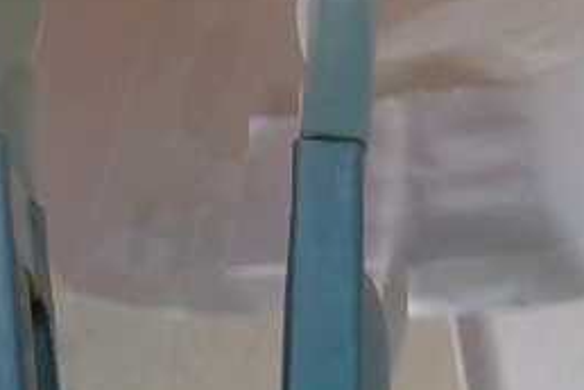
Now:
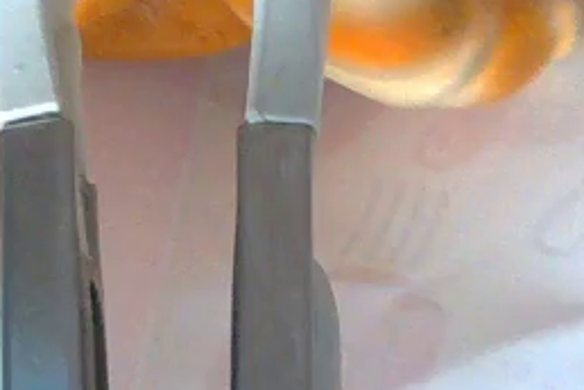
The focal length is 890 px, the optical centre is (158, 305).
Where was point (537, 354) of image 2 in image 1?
[460, 10]
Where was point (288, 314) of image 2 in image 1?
moved
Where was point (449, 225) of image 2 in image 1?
out of view
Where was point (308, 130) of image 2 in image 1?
moved
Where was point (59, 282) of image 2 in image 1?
moved
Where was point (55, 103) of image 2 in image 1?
moved
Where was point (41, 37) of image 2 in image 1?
moved
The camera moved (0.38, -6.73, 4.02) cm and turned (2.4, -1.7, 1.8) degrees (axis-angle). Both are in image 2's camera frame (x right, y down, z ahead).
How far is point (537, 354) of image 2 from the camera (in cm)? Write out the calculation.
Same point in image 1: (460, 10)
Lens distortion: small
With the camera's turn undone = (460, 10) rotated by (-2.4, 1.7, -1.8) degrees = (477, 38)
Parallax in y = 38 − 354 = -316 px
Pixels from centre = 38 − 305 = -267 px
Depth = (focal length × move down − pixels from centre × move ahead) ÷ parallax = (890 × (-6.73) − (-267) × 4.02) ÷ (-316) = (-5989.7 − (-1073.34)) ÷ (-316) = -4916.36 ÷ (-316) = 15.6 cm
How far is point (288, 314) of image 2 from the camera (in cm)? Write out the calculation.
Same point in image 1: it moved, so can't triangulate
Estimated depth ≈ 7.6 cm
